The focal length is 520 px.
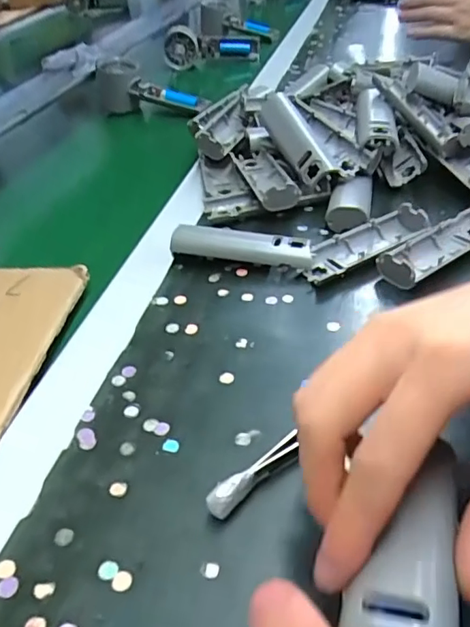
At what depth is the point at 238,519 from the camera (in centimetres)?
23.6

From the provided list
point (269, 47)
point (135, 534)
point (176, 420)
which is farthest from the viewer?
point (269, 47)

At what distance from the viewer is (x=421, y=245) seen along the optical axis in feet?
1.233

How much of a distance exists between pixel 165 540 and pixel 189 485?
0.090ft

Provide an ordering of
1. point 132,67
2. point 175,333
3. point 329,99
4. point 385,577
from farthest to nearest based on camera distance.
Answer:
point 132,67 → point 329,99 → point 175,333 → point 385,577

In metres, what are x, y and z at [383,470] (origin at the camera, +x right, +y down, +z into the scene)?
(0.046, 0.049, 0.161)

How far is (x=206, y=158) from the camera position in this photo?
19.81 inches

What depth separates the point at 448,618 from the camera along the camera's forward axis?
0.148 metres

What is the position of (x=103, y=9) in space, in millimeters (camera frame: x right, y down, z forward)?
(-343, -792, 1351)

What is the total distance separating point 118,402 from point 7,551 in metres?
0.090

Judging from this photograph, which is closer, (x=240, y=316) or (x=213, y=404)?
(x=213, y=404)

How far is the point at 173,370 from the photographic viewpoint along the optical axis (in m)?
0.310

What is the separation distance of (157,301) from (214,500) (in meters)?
0.169

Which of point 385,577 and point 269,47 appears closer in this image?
point 385,577

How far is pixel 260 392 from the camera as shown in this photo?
0.294 metres

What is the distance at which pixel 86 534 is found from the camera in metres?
0.235

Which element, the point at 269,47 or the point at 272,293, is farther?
the point at 269,47

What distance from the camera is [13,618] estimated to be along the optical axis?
210 millimetres

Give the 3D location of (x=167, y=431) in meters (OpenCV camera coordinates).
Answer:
(-0.036, 0.063, 0.276)

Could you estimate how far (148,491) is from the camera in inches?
9.84

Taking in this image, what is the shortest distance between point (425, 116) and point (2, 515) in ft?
1.597

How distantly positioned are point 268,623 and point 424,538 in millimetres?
79

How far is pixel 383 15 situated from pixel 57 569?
1.146 metres
